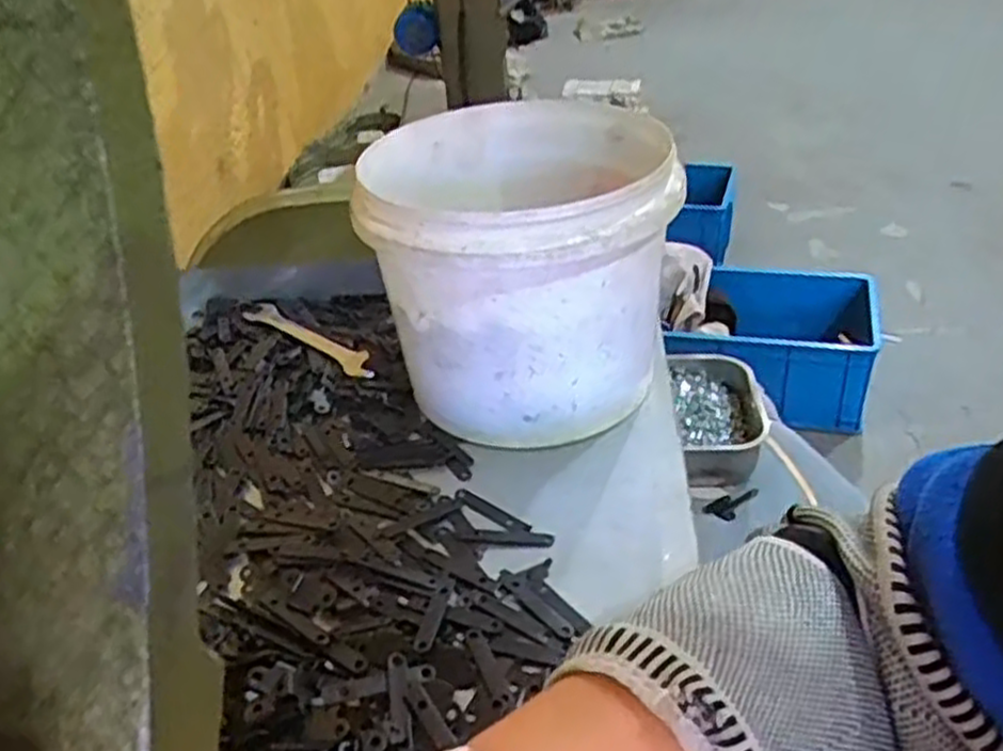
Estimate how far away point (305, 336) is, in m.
0.61
